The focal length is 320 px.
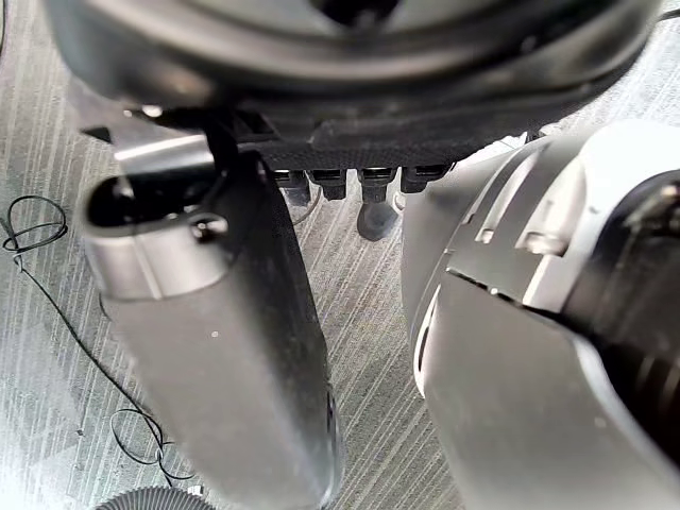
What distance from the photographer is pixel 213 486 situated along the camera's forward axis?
6.5cm

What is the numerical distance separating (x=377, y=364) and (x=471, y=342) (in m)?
0.62

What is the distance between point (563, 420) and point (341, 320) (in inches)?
23.98

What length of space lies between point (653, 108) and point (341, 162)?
69.4cm

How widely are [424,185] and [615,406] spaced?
3.49 inches

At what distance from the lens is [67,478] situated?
40.20 inches

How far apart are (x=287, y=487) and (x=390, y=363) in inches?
25.52

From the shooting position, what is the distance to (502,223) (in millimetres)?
103

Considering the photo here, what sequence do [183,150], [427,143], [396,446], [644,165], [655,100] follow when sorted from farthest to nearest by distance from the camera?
[396,446], [655,100], [644,165], [427,143], [183,150]

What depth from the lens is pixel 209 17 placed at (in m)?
0.04

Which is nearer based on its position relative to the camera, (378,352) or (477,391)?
(477,391)

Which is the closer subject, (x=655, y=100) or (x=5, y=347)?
(x=655, y=100)

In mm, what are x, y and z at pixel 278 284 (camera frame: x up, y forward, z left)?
(-4, 56, 12)

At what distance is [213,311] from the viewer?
0.05 m

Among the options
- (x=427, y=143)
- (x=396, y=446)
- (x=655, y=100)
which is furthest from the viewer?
(x=396, y=446)

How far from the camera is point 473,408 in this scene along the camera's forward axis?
0.09 m

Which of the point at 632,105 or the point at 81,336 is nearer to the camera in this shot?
the point at 632,105

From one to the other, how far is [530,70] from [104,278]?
65 mm

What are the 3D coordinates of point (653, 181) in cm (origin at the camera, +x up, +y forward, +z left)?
(1.9, 7.9, -7.6)

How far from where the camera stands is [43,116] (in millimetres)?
650

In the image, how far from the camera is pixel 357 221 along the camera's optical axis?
59.3 centimetres

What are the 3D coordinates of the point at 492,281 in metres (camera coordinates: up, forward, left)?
(-0.006, 0.095, -0.043)

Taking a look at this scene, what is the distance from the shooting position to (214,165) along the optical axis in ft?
0.16
